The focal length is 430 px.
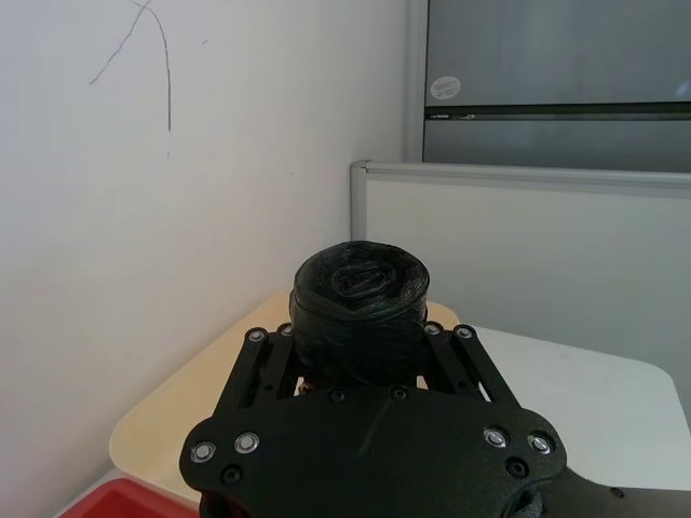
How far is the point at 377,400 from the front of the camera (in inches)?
4.57

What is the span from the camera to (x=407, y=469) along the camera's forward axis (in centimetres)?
9.6

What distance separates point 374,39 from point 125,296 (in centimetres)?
62.1

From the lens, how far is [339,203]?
70.2cm

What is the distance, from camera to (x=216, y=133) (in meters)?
0.418

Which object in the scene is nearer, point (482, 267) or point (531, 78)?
point (482, 267)

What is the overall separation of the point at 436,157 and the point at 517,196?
1.306 ft

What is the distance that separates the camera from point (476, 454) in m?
0.099

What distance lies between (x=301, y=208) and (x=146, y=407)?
32.3 centimetres

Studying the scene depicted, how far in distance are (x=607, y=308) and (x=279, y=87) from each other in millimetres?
577

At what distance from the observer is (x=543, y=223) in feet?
2.119

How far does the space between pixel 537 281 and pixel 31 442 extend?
0.655 meters

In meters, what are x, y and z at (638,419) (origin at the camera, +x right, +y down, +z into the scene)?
(0.324, 0.175, 0.463)

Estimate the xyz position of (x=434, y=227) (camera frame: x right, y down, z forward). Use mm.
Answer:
(147, -55, 698)

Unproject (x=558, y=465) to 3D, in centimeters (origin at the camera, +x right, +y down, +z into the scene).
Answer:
(4.9, 4.7, 9.7)

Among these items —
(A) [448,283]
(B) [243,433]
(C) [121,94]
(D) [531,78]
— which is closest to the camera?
(B) [243,433]

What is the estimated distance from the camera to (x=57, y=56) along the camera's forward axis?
271mm

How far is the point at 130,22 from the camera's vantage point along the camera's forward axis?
31.3 cm

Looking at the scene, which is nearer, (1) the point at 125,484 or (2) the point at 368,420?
(2) the point at 368,420

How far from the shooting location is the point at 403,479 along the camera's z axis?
0.309ft

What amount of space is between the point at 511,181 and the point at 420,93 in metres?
0.459

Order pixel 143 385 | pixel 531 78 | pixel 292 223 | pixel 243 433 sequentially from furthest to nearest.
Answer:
pixel 531 78, pixel 292 223, pixel 143 385, pixel 243 433

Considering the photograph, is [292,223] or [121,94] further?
[292,223]
